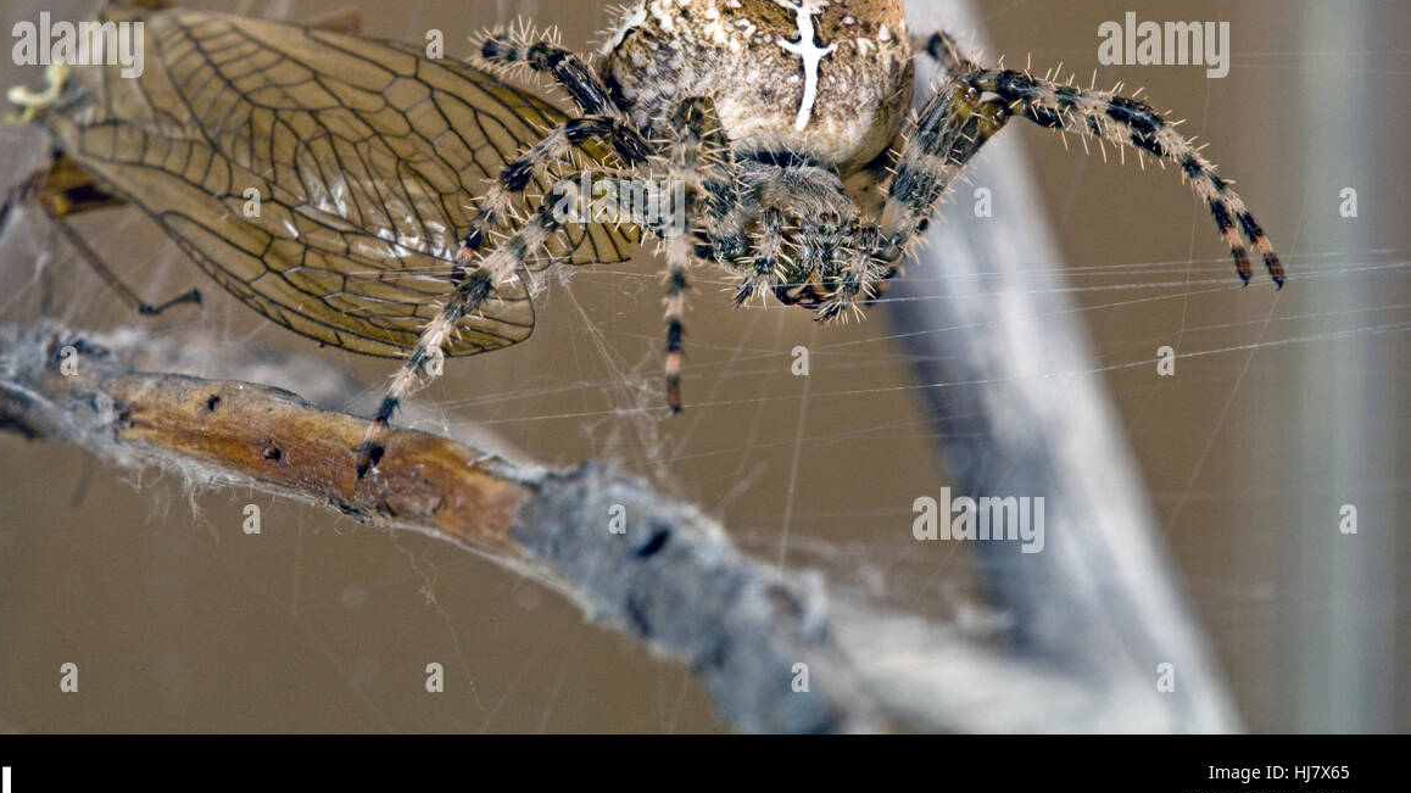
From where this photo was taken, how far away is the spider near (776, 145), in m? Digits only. 0.04
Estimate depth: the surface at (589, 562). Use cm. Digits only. 3
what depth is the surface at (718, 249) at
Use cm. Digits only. 4
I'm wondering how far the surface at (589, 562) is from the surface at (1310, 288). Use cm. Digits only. 3
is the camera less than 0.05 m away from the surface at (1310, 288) yes
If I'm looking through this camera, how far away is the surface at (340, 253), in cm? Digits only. 4
